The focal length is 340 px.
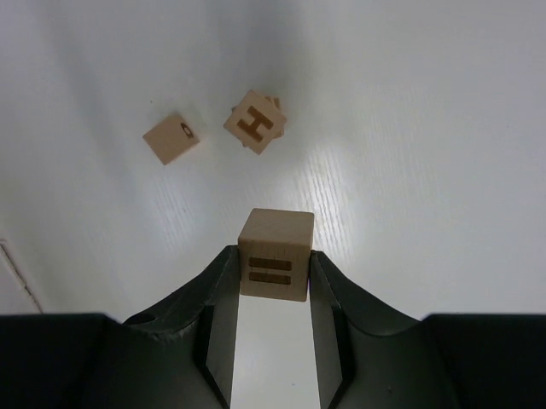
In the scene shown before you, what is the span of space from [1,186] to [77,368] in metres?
0.375

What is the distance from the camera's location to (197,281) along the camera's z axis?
102 mm

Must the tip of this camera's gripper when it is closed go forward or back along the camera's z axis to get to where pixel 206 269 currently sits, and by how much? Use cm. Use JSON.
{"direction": "back", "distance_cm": 3.5}

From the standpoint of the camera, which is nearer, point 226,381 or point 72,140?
point 226,381

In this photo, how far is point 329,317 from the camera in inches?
3.39

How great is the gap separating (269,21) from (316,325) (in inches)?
9.75

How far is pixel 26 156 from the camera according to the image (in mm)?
308

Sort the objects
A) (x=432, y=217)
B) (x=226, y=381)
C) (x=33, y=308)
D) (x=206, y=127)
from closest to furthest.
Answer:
(x=226, y=381)
(x=206, y=127)
(x=432, y=217)
(x=33, y=308)

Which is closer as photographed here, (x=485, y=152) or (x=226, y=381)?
(x=226, y=381)

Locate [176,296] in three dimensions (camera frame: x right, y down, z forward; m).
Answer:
(-0.028, 0.024, 0.091)

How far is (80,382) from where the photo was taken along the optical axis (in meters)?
0.035

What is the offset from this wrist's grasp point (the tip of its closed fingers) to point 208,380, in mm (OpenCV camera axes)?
(-14, 20, -69)

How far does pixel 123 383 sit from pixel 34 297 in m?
0.399

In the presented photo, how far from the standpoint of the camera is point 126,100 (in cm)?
29.2

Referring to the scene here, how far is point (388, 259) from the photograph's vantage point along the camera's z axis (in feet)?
1.105

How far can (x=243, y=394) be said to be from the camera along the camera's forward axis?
395 mm

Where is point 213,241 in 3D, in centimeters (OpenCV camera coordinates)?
(-6.5, 3.3, 33.3)

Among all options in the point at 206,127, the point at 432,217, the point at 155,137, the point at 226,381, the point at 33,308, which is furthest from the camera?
the point at 33,308

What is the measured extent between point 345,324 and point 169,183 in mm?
276

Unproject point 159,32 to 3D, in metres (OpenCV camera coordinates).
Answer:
(-0.099, -0.146, 0.275)

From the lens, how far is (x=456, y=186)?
0.313m

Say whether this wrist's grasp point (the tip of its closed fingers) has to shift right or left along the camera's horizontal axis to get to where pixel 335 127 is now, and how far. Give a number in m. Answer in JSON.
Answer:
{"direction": "right", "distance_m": 0.053}

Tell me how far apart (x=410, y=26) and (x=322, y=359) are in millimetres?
274

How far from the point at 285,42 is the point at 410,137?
0.449 ft

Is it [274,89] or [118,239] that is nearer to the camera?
[274,89]

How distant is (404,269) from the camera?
0.340 meters

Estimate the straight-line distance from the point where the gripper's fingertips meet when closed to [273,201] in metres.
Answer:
0.173
